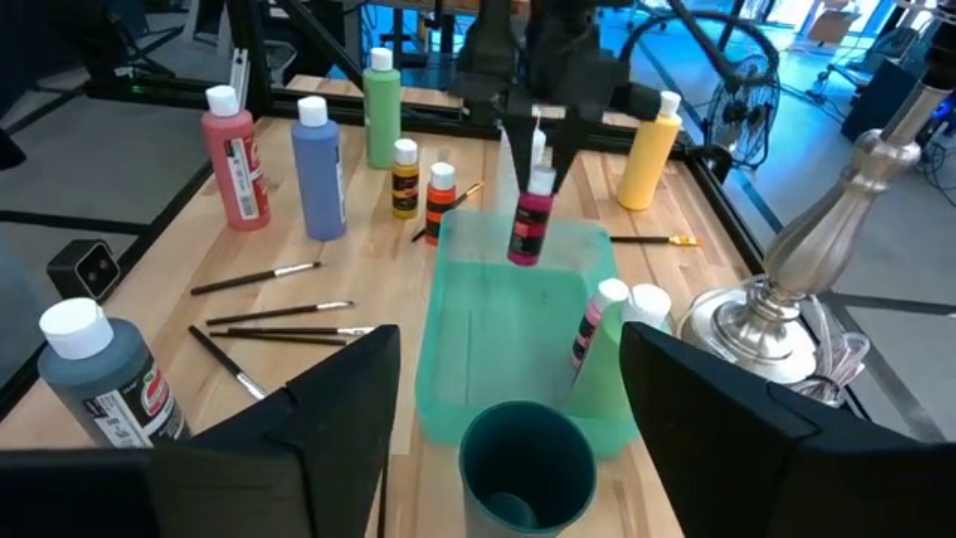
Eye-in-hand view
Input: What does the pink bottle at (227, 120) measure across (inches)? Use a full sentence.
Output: Width-wise, the pink bottle at (227, 120) comes in at 1.9 in.
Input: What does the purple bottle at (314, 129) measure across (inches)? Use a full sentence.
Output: Width-wise, the purple bottle at (314, 129) comes in at 1.8 in.
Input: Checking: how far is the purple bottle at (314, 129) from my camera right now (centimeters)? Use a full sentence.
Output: The estimated depth of the purple bottle at (314, 129) from the camera is 49.2 cm.
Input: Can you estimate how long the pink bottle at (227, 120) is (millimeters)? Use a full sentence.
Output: End to end, the pink bottle at (227, 120) spans about 164 mm.
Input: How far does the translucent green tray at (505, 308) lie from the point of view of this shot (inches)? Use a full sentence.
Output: The translucent green tray at (505, 308) sits 20.8 in from the camera.
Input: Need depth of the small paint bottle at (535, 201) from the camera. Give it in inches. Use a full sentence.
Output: In this image, the depth of the small paint bottle at (535, 201) is roughly 17.4 in.
